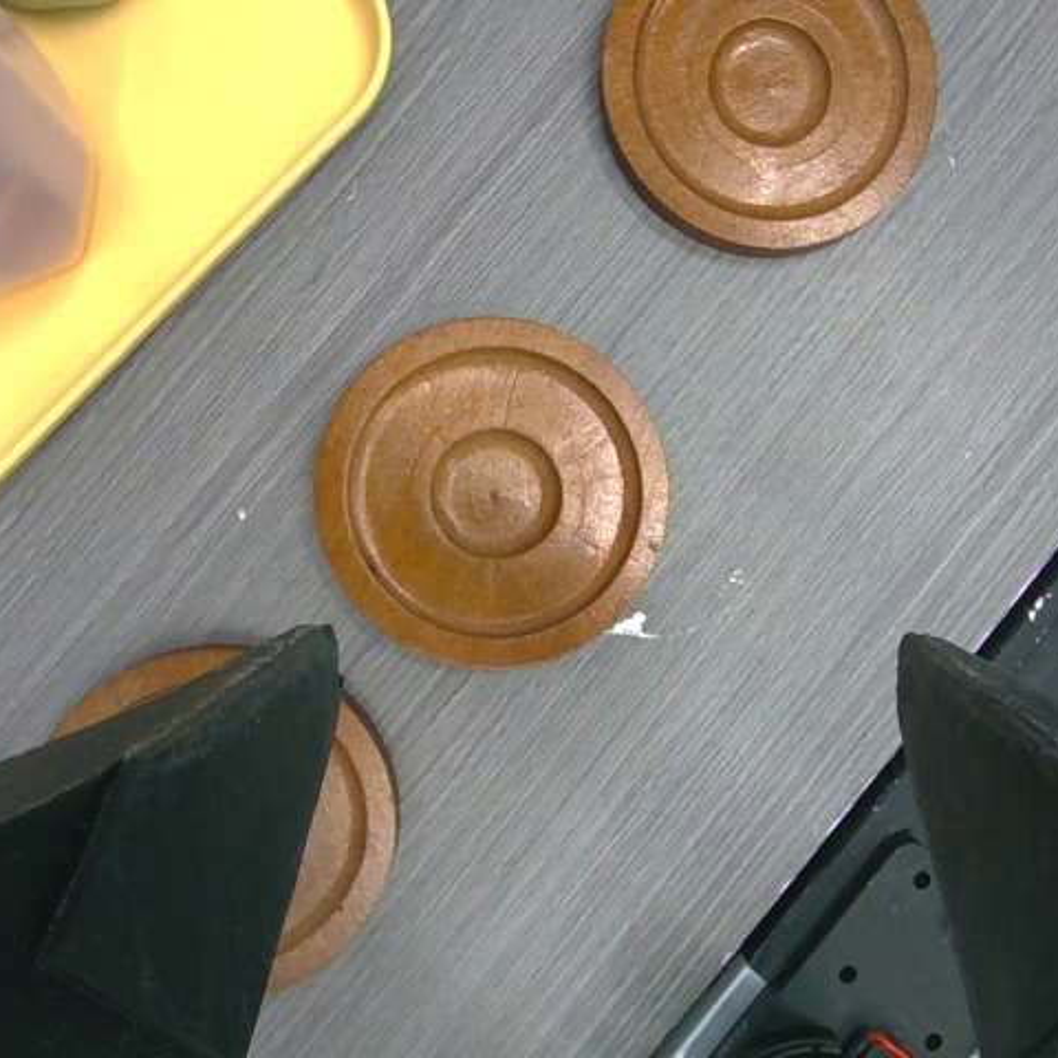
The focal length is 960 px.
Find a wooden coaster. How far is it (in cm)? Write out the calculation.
Pixel: (770, 93)
Edges: (611, 126), (931, 126)
Size in pixels = 931 − 611 = 320 px
True size ≈ 10.5 cm
Distance from the camera = focal length × true size ÷ size in pixels = 960 × 10.5 ÷ 320 = 31.5 cm
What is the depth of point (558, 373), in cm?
30.1
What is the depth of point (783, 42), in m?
0.306
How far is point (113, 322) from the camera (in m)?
0.287
